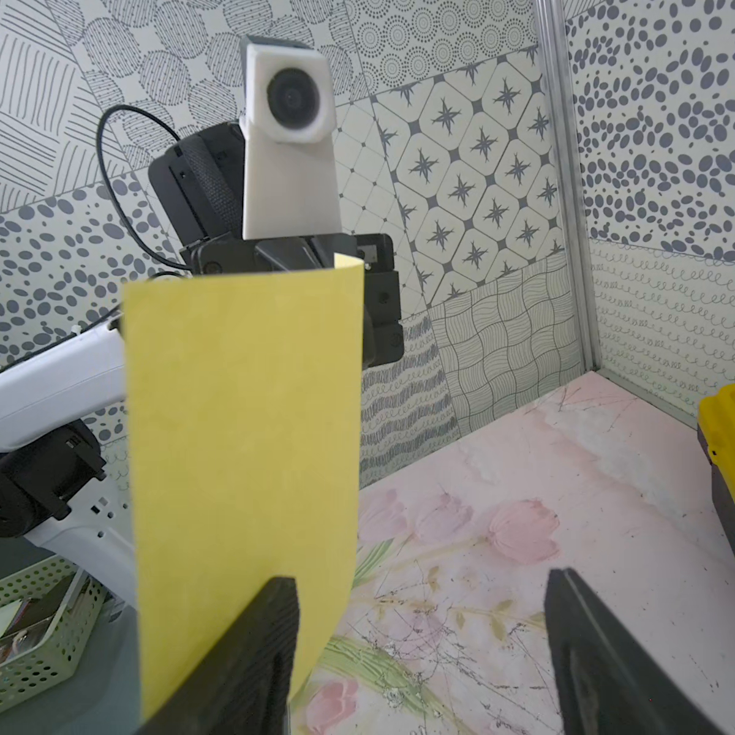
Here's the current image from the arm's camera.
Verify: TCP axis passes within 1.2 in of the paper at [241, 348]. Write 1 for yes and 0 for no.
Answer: 0
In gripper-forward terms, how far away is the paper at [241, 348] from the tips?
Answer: 0.4 in.
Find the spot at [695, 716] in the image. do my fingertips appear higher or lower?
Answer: Higher.
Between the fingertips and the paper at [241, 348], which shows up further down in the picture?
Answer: The fingertips.
